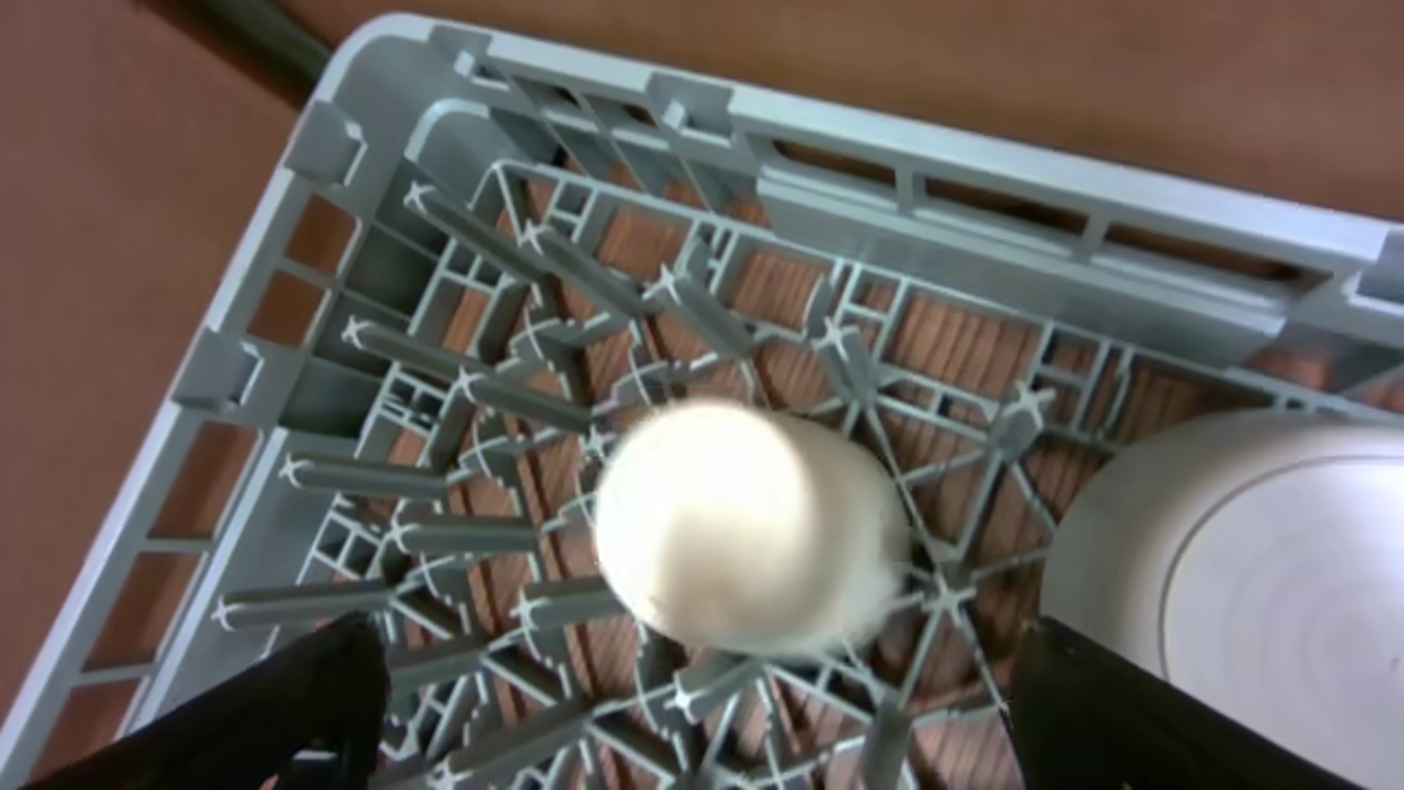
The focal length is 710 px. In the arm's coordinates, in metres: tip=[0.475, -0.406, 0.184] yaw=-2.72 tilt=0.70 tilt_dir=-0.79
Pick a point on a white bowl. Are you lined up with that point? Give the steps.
White bowl: pixel (1251, 573)
Spot straight below the gripper: (787, 611)
Gap right in the image ≈ 0.097 m
Gap up in the image ≈ 0.008 m
Image right, in the arm's axes = (cos(yaw), sin(yaw)) = (cos(-2.72), sin(-2.72)) = (-0.912, -0.409)
Image up, in the arm's axes = (-sin(yaw), cos(yaw)) = (0.409, -0.912)
Move = gap right · image right + gap up · image up = 0.097 · (-0.912, -0.409) + 0.008 · (0.409, -0.912) = (-0.085, -0.047) m
New position = tip + move = (0.475, -0.406) + (-0.085, -0.047) = (0.390, -0.453) m
Length of the move = √((-0.085)² + (-0.047)²) = 0.097 m
Lined up (within 0.02 m)? 0.097 ≥ 0.02, so no
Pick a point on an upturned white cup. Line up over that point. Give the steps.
Upturned white cup: pixel (746, 534)
Spot straight below the gripper: (787, 611)
Gap right in the image ≈ -0.008 m
Gap up in the image ≈ 0.017 m
Image right, in the arm's axes = (cos(yaw), sin(yaw)) = (cos(-2.72), sin(-2.72)) = (-0.912, -0.409)
Image up, in the arm's axes = (-sin(yaw), cos(yaw)) = (0.409, -0.912)
Move = gap right · image right + gap up · image up = -0.008 · (-0.912, -0.409) + 0.017 · (0.409, -0.912) = (0.014, -0.012) m
New position = tip + move = (0.475, -0.406) + (0.014, -0.012) = (0.489, -0.418) m
Length of the move = √(0.014² + (-0.012)²) = 0.018 m
Lined up to begin with (within 0.02 m)? 0.018 < 0.02, so yes
